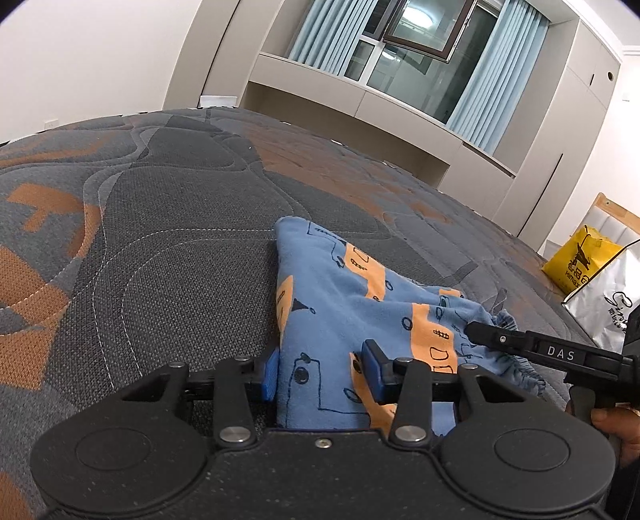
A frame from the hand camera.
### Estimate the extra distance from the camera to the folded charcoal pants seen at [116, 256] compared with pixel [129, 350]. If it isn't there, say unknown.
unknown

### Point to the yellow bag, then give the depth in metres. If it isn't there, say unknown.
[576, 260], 0.752 m

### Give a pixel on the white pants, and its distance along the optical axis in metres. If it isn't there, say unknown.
unknown

### Point to a mattress, then give the depth in metres. If it isn't there, say unknown.
[160, 240], 0.223 m

